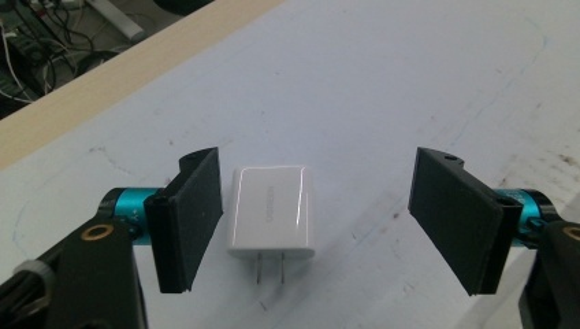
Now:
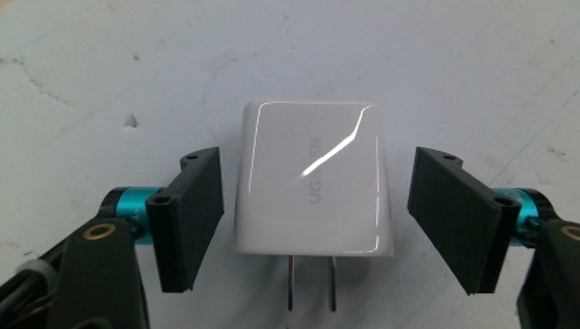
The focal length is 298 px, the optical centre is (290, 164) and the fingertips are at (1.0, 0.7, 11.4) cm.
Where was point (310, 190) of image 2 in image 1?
[267, 214]
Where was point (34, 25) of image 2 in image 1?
[111, 127]
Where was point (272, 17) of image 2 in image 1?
[254, 113]
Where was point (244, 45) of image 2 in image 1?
[236, 132]
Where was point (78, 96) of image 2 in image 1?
[136, 168]
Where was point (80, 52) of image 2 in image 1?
[137, 141]
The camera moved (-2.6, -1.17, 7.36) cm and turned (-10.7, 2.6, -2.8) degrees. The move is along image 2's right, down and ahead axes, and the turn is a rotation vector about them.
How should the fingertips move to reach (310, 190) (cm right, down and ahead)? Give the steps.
In image 1: (267, 214)
Lens distortion: small
With the camera's turn undone = (267, 214) rotated by (10.7, -2.6, 2.8) degrees = (253, 157)
Parallax in x = 253 − 310 = -57 px
Pixels from centre = 253 − 290 = -37 px
Depth = (focal length × move right − pixels from centre × move ahead) ÷ parallax = (298 × (-2.6) − (-37) × 7.36) ÷ (-57) = (-774.8 − (-272.32)) ÷ (-57) = -502.48 ÷ (-57) = 8.8 cm
Right of the camera = (x − centre x) × depth ÷ focal length = (310 − 290) × 8.8 ÷ 298 = 0.6 cm
Down from the camera = (y − centre y) × depth ÷ focal length = (190 − 164) × 8.8 ÷ 298 = 0.8 cm
Offset = (right, down, depth) − fingertips = (0.6, 0.8, 8.8) − (1.0, 0.7, 11.4) = (-0.4, 0.1, -2.6) cm
Between the fingers? yes
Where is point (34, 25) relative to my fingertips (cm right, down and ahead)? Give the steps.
In image 1: (111, 127)
Lens distortion: small
With the camera's turn undone = (111, 127) rotated by (10.7, -2.6, 2.8) degrees = (87, 56)
Parallax in x = 87 − 34 = 53 px
Pixels from centre = 87 − 290 = -203 px
Depth = (focal length × move right − pixels from centre × move ahead) ÷ parallax = (298 × (-2.6) − (-203) × 7.36) ÷ 53 = (-774.8 − (-1494.08)) ÷ 53 = 719.28 ÷ 53 = 13.6 cm
Right of the camera = (x − centre x) × depth ÷ focal length = (34 − 290) × 13.6 ÷ 298 = -11.7 cm
Down from the camera = (y − centre y) × depth ÷ focal length = (25 − 164) × 13.6 ÷ 298 = -6.3 cm
Offset = (right, down, depth) − fingertips = (-11.7, -6.3, 13.6) − (1.0, 0.7, 11.4) = (-12.7, -7.0, 2.2) cm
Between the fingers? no
